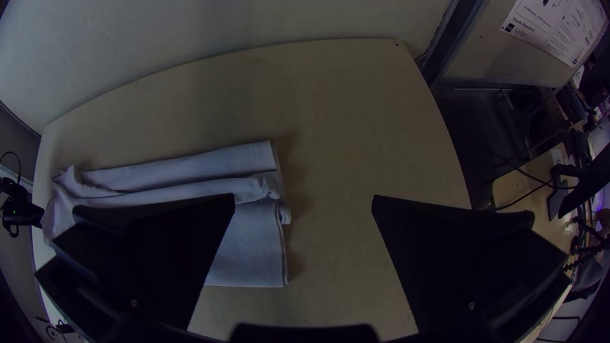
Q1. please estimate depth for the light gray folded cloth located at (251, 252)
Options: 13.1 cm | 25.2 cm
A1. 25.2 cm

